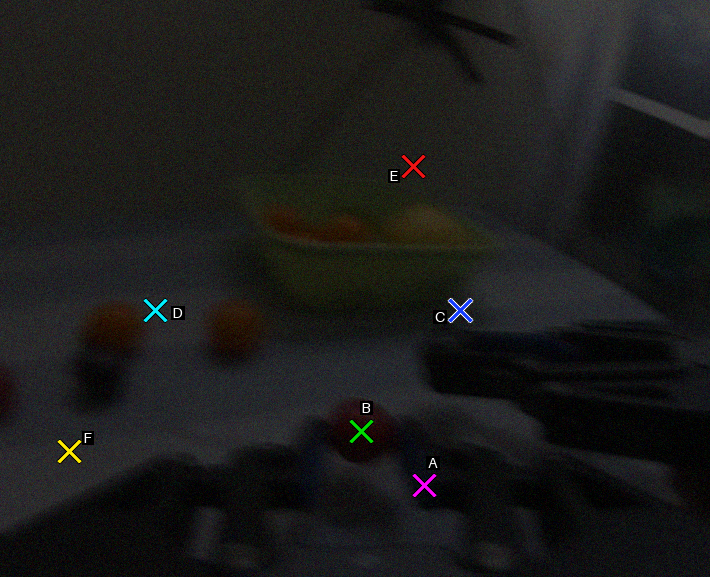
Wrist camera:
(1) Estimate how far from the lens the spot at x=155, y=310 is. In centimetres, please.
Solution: 25.4 centimeters
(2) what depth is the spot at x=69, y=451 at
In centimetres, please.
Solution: 14.8 centimeters
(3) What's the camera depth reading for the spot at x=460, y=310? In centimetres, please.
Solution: 32.3 centimeters
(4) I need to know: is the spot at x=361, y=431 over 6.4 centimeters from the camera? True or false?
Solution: true
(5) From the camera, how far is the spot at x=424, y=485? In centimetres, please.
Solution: 10.6 centimeters
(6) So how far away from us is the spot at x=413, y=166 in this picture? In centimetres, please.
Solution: 55.9 centimeters
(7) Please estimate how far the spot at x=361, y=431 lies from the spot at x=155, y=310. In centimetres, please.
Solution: 17.7 centimeters
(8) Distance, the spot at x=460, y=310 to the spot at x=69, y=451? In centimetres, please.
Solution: 27.6 centimeters
